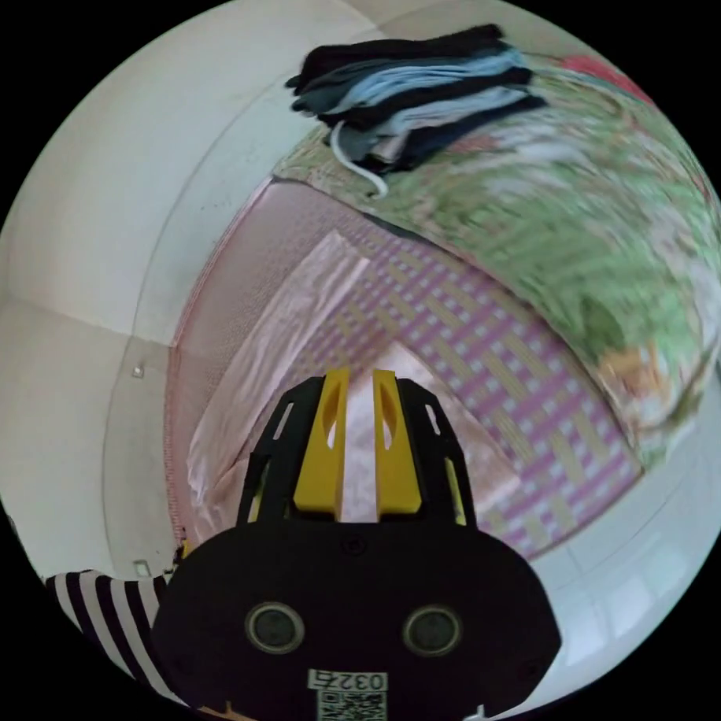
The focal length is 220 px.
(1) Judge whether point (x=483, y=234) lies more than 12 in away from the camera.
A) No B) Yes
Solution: A
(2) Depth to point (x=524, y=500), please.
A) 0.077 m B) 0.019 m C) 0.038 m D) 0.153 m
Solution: D
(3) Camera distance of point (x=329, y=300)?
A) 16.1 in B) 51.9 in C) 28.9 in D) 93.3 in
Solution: A
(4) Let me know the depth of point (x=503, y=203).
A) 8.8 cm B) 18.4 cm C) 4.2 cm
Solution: B
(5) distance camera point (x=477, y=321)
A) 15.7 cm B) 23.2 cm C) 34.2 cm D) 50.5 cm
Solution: B
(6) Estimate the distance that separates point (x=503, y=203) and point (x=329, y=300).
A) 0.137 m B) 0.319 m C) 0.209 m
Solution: B
